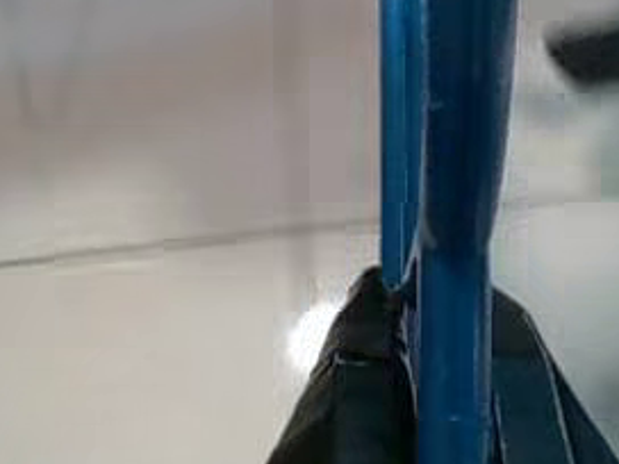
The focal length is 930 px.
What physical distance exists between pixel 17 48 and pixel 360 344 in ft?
3.16

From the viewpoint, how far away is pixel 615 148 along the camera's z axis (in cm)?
84.7

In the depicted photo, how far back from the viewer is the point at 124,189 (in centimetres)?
88.7

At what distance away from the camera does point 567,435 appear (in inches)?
2.96

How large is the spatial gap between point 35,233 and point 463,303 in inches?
33.68

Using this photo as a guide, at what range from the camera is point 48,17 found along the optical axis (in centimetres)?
98.6

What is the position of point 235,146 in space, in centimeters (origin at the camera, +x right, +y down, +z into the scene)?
(-7.1, -8.3, 89.3)

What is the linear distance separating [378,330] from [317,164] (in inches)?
31.13

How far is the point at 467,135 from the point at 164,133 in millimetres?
864

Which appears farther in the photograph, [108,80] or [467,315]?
[108,80]

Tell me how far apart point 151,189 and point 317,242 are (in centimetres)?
17.0

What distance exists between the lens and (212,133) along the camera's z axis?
90.2 cm

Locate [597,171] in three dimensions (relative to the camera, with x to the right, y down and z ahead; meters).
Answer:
(0.266, -0.056, 0.840)

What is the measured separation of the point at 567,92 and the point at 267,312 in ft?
1.17

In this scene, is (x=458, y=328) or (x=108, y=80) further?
(x=108, y=80)

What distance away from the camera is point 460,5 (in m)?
0.06

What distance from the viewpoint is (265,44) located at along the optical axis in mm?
938

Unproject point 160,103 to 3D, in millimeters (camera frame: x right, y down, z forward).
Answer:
(-149, -129, 922)

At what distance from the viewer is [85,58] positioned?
0.96 meters

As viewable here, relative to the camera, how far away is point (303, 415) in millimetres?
84
